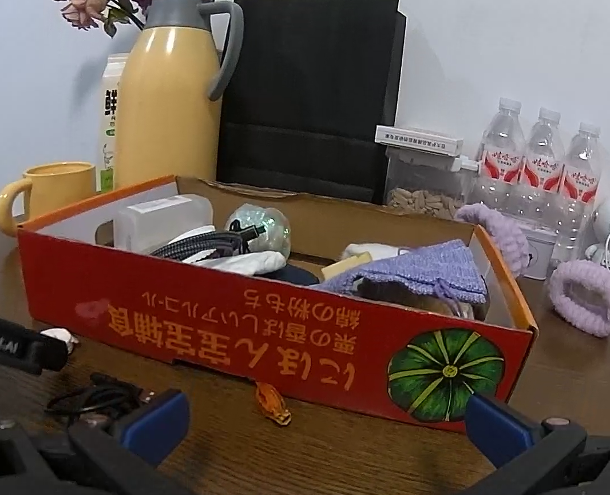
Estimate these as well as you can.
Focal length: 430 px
The spot at (100, 367) is how far from the camera in cm? Tell me briefly.
=> It's 23.1 cm away.
I'm trying to figure out if the spot at (559, 72) or the spot at (202, 287) is closer to the camera. Which? Tell me briefly.
=> The spot at (202, 287) is the nearer one.
Estimate depth: the spot at (297, 373). I need it in cm. Tell me briefly.
=> The camera is 21.9 cm from the spot at (297, 373).
